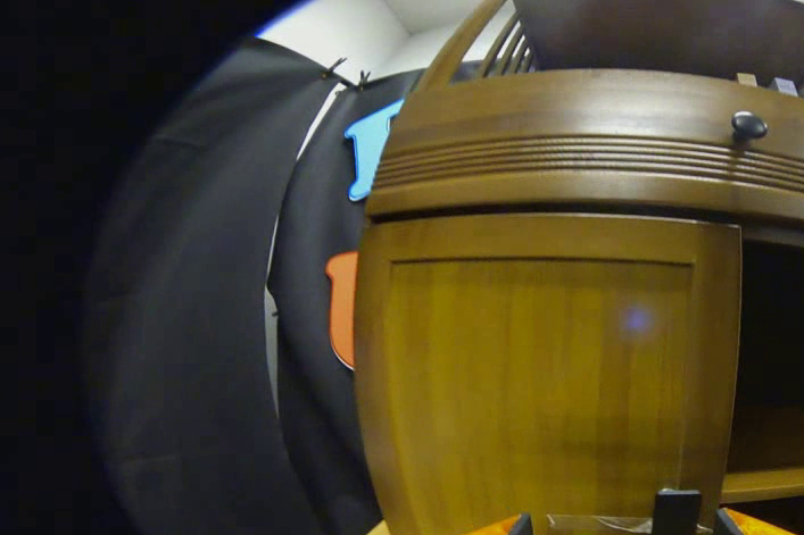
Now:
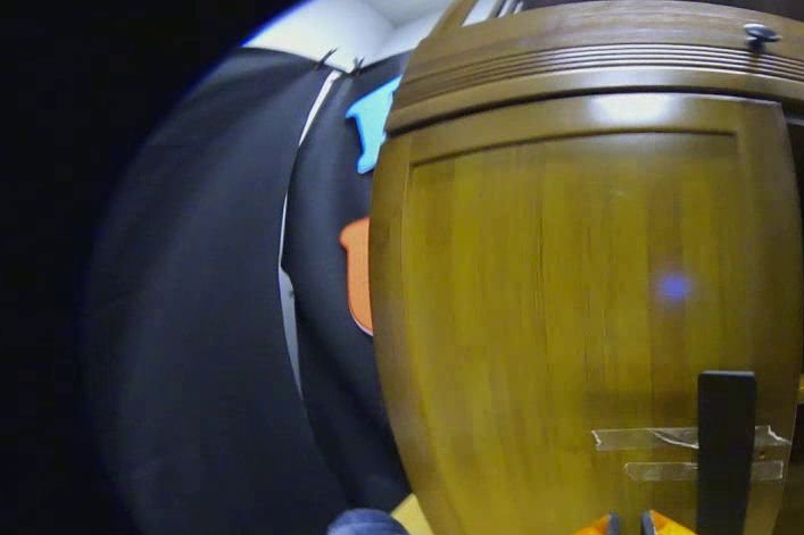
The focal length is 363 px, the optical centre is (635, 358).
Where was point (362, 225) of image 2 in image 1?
[349, 263]
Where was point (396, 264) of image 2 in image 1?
[380, 360]
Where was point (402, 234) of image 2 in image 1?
[382, 331]
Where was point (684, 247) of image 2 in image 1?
[632, 375]
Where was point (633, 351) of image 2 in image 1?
[582, 458]
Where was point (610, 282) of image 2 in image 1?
[565, 401]
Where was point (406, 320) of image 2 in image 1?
[388, 406]
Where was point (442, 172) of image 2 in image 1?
[420, 275]
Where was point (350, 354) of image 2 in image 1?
[326, 380]
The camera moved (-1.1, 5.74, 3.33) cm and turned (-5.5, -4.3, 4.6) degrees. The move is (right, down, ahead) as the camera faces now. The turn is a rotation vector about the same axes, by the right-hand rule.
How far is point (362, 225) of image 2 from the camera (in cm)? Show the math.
Match in image 1: (349, 263)
Lens distortion: too large to triangulate
Depth ~ 54.4 cm
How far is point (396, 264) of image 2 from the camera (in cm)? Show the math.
Match in image 1: (380, 360)
Lens distortion: too large to triangulate
Depth ~ 17.1 cm
